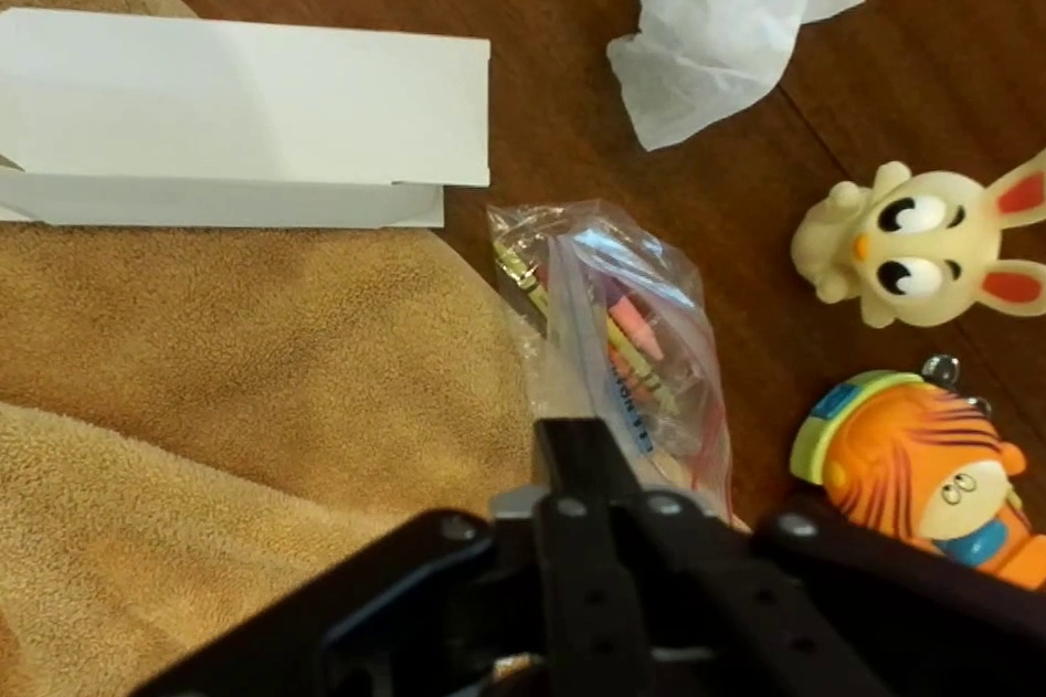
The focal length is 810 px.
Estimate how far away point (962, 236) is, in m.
0.299
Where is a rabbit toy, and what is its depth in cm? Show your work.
Position in the image: (920, 245)
Edge pixels: (931, 172), (952, 320)
Size in the image = √((952 - 931)² + (320 - 172)²) = 149 px
Actual size ≈ 5.8 cm
Distance from the camera = focal length · actual size / size in the image = 810 · 5.8 / 149 = 31.5 cm
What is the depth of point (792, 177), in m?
0.385
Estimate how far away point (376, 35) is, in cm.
29.4
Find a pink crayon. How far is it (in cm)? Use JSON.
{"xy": [635, 328], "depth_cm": 35.5}
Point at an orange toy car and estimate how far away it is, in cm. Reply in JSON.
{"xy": [928, 476], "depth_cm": 37.3}
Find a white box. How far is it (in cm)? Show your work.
Position in the image: (246, 107)
Edge pixels: (195, 225), (199, 20)
Size in the image = √((199 - 195)² + (225 - 20)²) = 205 px
Actual size ≈ 7.4 cm
Distance from the camera = focal length · actual size / size in the image = 810 · 7.4 / 205 = 29.2 cm
